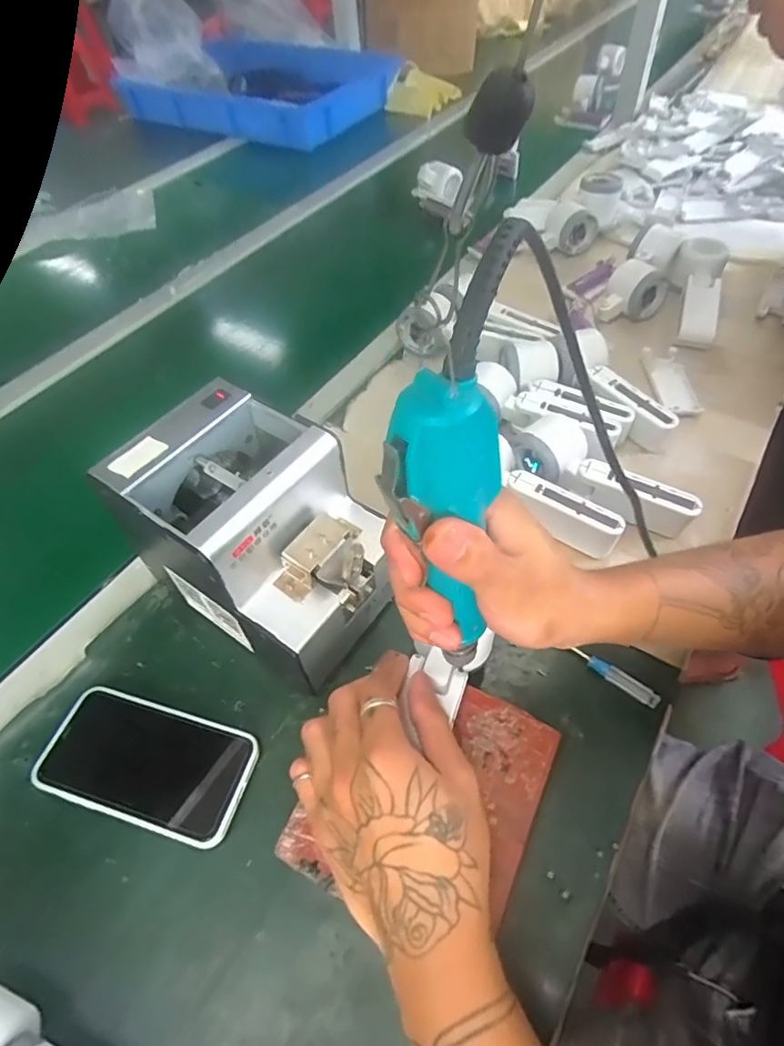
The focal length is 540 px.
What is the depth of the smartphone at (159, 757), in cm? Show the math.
Edges: (54, 732), (241, 801)
Actual span across the line of sight ≈ 13.9 cm
Span in pixels = √((241 − 54)² + (801 − 732)²) = 199 px
Depth = focal length × actual span / span in pixels = 540 × 13.9 / 199 = 37.7 cm
